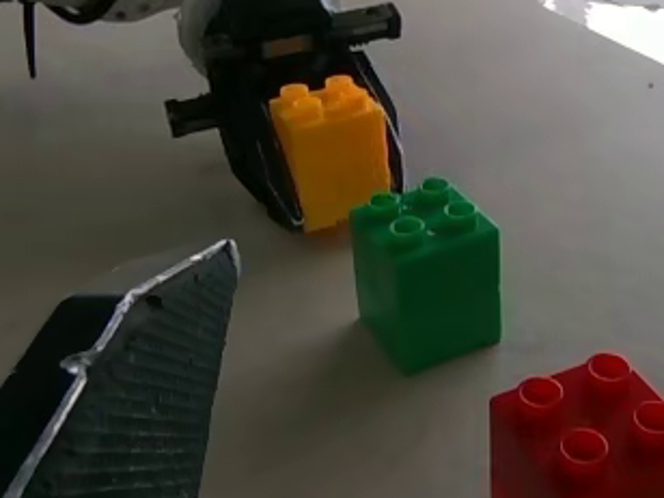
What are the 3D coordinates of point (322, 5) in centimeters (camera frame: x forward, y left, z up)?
(31.3, 0.4, 9.0)

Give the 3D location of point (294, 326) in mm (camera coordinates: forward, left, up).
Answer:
(255, 10, -22)

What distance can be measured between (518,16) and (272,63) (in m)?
0.201

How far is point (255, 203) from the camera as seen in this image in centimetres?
31.5

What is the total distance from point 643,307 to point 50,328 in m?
0.200

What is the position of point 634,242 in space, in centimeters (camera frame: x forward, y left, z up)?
(26.8, -9.8, 0.2)

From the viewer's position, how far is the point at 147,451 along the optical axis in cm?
8.0

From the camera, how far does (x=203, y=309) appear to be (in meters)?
0.096

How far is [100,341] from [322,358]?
169mm

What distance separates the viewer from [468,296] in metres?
0.226

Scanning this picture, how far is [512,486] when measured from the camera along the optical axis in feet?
0.552

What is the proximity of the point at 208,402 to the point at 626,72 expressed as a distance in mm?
338

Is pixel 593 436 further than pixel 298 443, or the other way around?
pixel 298 443

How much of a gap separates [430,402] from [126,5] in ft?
0.796

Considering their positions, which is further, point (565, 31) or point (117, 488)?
point (565, 31)

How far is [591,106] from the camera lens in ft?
1.159

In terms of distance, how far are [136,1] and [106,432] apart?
33.7 centimetres

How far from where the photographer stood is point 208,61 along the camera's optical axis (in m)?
0.309

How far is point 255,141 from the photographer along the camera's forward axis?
11.83 inches

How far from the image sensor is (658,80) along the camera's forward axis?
1.220ft

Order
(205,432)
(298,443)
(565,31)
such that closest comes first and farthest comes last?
(205,432), (298,443), (565,31)

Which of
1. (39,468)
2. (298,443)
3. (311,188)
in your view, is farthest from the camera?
(311,188)

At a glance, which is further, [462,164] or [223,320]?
[462,164]
